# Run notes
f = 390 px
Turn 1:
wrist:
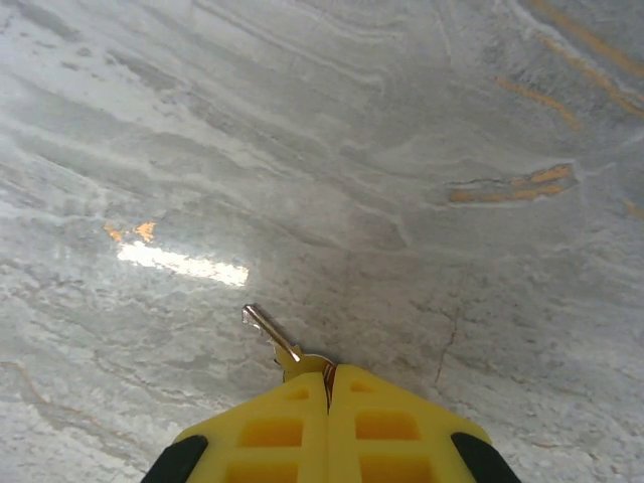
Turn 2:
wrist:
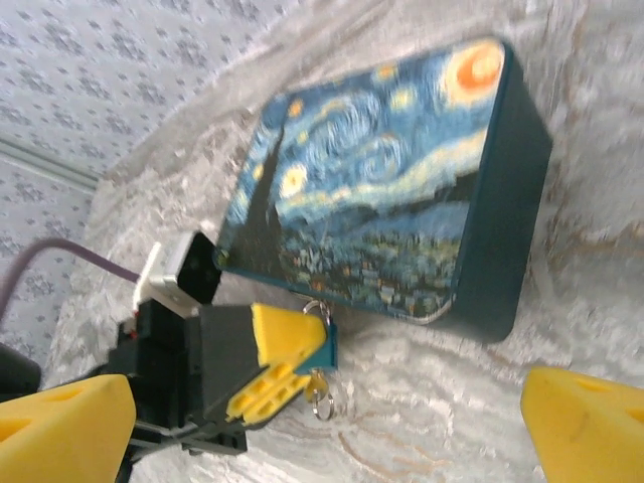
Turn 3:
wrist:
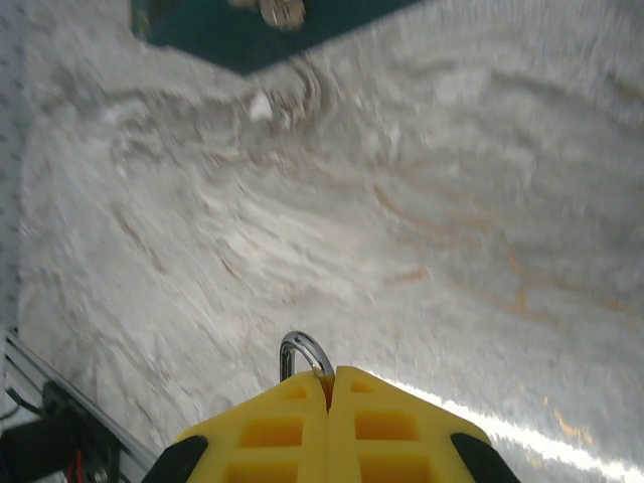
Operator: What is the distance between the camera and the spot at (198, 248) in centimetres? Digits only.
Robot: 30.1
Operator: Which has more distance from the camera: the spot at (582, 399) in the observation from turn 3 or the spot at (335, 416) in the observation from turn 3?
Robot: spot at (582, 399) in the observation from turn 3
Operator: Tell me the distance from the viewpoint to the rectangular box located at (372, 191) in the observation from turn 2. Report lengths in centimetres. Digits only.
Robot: 18.3
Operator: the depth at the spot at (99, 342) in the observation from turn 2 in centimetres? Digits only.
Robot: 52.0
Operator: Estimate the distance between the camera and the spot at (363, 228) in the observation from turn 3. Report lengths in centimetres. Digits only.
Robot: 20.8
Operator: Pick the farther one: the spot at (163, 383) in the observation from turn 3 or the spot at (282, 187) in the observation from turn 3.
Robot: spot at (163, 383) in the observation from turn 3
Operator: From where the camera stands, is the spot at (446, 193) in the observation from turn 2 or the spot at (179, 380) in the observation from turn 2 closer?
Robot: spot at (446, 193) in the observation from turn 2
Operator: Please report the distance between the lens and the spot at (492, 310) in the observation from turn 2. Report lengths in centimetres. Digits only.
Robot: 17.0
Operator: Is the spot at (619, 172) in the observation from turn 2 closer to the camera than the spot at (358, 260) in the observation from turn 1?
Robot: Nope.
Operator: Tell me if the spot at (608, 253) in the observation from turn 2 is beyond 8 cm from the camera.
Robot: Yep.
